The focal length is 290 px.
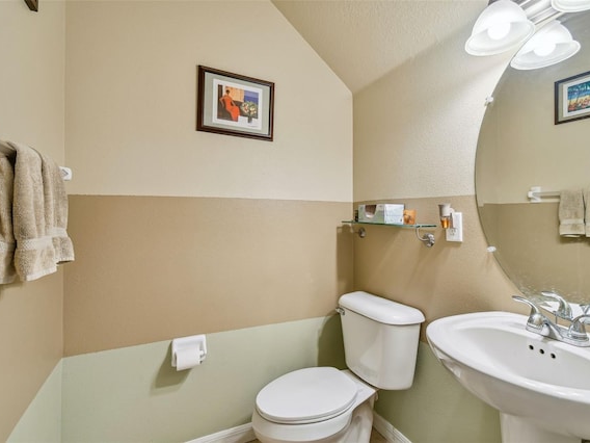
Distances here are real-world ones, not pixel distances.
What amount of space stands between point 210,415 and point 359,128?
1907 millimetres

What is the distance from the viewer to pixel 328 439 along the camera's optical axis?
1.26m

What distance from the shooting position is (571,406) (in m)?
0.62

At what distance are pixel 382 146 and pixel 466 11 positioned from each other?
69 cm

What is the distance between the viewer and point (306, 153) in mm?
1812

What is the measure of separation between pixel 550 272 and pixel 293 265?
1.20 meters

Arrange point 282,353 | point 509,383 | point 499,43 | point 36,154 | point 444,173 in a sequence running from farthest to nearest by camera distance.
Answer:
point 282,353
point 444,173
point 499,43
point 36,154
point 509,383

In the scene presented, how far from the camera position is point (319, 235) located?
184 cm

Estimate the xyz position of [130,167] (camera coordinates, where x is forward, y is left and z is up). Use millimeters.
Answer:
(1418, 798, 260)

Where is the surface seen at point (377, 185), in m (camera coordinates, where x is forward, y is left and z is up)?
(1.73, -0.50, 0.22)

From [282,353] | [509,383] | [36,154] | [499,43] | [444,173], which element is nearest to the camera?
[509,383]

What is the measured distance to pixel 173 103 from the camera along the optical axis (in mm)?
1500

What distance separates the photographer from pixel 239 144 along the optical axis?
64.2 inches

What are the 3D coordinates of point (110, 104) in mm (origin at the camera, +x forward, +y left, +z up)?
(1389, 874, 556)

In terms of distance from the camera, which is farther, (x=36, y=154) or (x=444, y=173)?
(x=444, y=173)

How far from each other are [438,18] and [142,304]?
1.94 meters

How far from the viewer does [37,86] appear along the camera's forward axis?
1041mm

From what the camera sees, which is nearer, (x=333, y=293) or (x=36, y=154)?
(x=36, y=154)

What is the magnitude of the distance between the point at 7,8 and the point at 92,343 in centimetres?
128

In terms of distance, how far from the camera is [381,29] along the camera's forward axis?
4.84ft

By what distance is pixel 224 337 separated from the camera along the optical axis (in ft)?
5.23

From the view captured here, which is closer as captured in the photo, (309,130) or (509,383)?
(509,383)

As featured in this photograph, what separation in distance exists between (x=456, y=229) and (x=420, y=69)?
2.75 feet
